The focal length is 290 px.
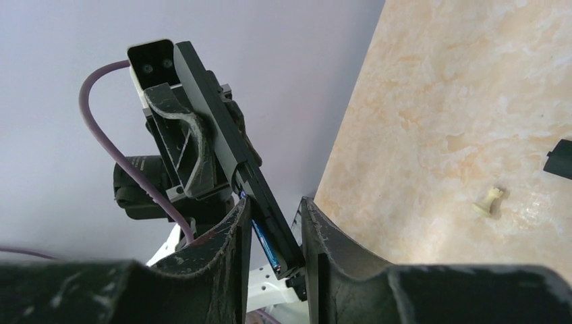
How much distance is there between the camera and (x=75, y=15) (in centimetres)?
54.0

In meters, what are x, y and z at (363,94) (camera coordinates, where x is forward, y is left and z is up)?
(0.670, -0.179, 0.159)

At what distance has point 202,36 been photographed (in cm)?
62.2

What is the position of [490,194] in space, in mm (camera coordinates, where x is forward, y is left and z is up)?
(360, -255, -38)

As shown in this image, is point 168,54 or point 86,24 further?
point 86,24

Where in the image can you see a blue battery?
(263,244)

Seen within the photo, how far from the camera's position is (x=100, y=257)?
0.683m

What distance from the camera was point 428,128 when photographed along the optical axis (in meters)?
0.485

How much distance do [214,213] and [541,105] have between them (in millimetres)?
408

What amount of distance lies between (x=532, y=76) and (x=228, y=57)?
540 mm

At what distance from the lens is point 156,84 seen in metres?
0.272

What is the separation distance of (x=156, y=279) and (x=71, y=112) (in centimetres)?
69.3

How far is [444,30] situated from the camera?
1.643 feet

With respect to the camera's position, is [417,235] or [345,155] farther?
[345,155]

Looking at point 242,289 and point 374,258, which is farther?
point 242,289

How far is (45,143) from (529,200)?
0.810 m

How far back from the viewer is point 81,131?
0.597m

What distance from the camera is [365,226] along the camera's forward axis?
56.9 cm
